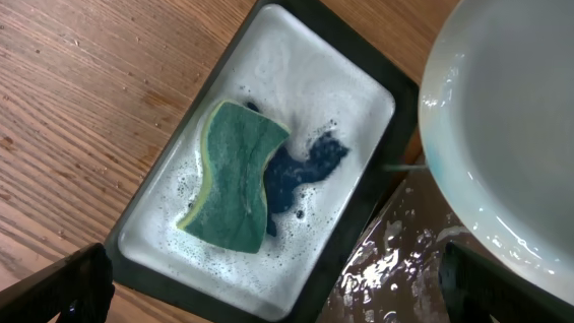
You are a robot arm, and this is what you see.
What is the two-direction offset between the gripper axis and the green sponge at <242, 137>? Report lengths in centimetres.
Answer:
The gripper should go 2.7 centimetres left and 4.1 centimetres down.
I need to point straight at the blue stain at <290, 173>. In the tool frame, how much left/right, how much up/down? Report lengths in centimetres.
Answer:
To center the blue stain at <290, 173> on the tool axis, the gripper moves 1.3 centimetres right and 9.1 centimetres down.
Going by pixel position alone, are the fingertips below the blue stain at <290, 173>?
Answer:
Yes.
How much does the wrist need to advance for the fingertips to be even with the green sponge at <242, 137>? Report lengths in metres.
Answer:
0.172 metres ahead.
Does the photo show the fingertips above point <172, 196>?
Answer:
No.
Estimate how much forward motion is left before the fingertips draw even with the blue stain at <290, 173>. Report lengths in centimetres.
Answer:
I'd say 19.9 centimetres.
